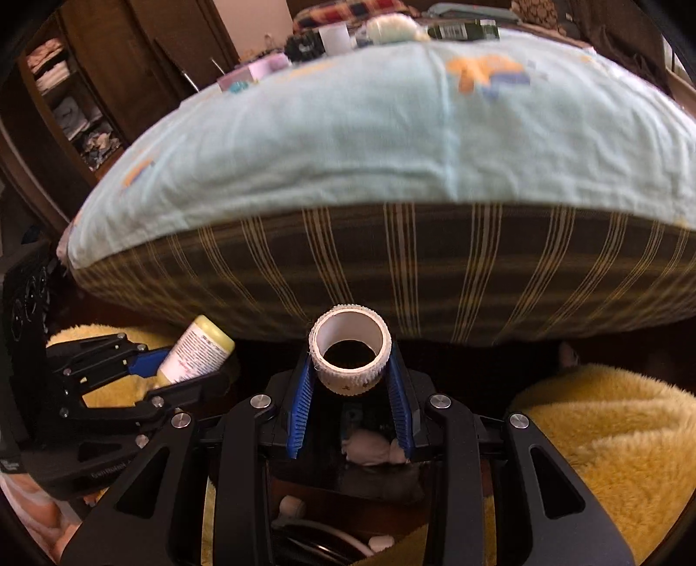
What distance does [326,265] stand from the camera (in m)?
0.146

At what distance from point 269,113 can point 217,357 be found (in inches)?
5.69

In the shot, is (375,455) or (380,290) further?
(375,455)

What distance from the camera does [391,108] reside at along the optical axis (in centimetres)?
10.0

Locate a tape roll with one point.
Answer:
(349,355)

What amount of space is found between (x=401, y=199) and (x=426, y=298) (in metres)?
0.067

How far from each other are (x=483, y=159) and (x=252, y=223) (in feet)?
0.391

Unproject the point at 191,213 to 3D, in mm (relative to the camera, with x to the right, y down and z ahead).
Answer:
(-99, -47, 146)

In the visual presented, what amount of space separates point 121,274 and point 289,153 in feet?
0.848

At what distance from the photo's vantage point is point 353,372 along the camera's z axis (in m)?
0.096

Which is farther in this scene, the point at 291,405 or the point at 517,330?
the point at 517,330

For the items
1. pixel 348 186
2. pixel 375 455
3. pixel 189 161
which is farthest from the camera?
pixel 375 455

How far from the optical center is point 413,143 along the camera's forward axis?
0.101m

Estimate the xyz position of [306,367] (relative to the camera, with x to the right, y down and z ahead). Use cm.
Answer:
(-1.6, 3.1, 10.0)

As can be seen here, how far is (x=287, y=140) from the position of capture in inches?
4.55

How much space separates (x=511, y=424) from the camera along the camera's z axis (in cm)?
6.2

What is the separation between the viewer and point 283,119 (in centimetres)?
11.8

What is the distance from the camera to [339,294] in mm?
166
